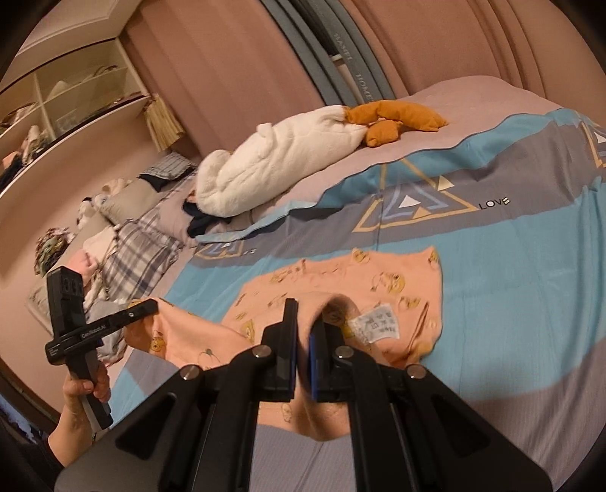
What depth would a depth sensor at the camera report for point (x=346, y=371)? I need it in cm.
7.0 cm.
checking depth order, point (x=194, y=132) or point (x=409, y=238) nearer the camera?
Point (x=409, y=238).
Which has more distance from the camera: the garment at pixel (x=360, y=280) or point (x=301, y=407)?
The garment at pixel (x=360, y=280).
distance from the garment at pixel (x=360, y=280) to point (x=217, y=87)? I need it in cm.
148.3 cm.
